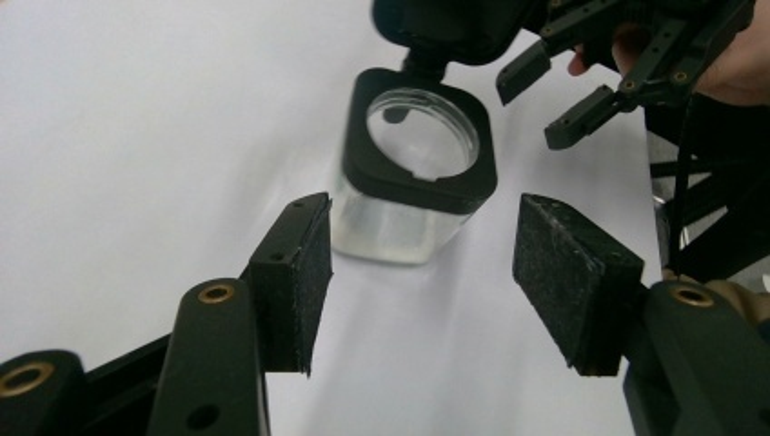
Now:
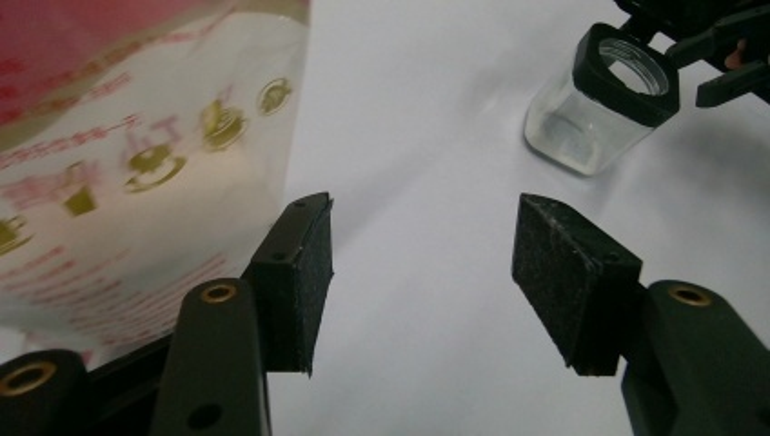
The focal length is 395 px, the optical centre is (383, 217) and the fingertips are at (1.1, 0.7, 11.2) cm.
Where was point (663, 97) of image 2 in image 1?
[469, 176]
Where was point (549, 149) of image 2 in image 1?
[360, 250]
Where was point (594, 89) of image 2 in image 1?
[380, 190]
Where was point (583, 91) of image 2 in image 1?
[368, 194]
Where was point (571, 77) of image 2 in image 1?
[345, 180]
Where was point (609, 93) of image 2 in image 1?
[398, 191]
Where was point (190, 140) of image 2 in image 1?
out of view
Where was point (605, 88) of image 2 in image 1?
[391, 187]
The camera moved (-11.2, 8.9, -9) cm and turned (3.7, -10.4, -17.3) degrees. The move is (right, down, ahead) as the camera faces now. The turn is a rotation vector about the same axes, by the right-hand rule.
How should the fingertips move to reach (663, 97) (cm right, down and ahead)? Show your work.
Same point in image 1: (469, 176)
Lens distortion: small
Corrected for the turn = (469, 176) rotated by (-3.7, 10.4, 17.3) degrees = (552, 240)
Parallax in y = 240 - 97 = 143 px
Pixels from centre = 240 - 217 = 23 px
Depth = (focal length * move down - pixels from centre * move ahead) / parallax = (395 * 8.9 - 23 * (-9)) / 143 = (3515.5 - (-207)) / 143 = 3722.5 / 143 = 26.0 cm
Right of the camera: about 18.7 cm
Down from the camera: about -8.0 cm
From the fingertips = (right, down, depth) - fingertips = (18.7, -8.0, 26.0) - (1.1, 0.7, 11.2) = (17.6, -8.7, 14.8) cm
Between the fingers? no
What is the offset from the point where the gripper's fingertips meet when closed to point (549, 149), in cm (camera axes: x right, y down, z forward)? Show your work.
Same point in image 1: (360, 250)
Lens distortion: small
Corrected for the turn = (360, 250) rotated by (-3.7, 10.4, 17.3) degrees = (418, 278)
Parallax in x = 418 - 549 = -131 px
Pixels from centre = 418 - 383 = 35 px
Depth = (focal length * move right - pixels from centre * move ahead) / parallax = (395 * (-11.2) - 35 * (-9)) / (-131) = (-4424 - (-315)) / (-131) = -4109 / (-131) = 31.4 cm
Right of the camera = (x - centre x) * depth / focal length = (549 - 383) * 31.4 / 395 = 13.2 cm
Down from the camera = (y - centre y) * depth / focal length = (149 - 217) * 31.4 / 395 = -5.4 cm
From the fingertips = (right, down, depth) - fingertips = (13.2, -5.4, 31.4) - (1.1, 0.7, 11.2) = (12.1, -6.1, 20.2) cm
Between the fingers? no
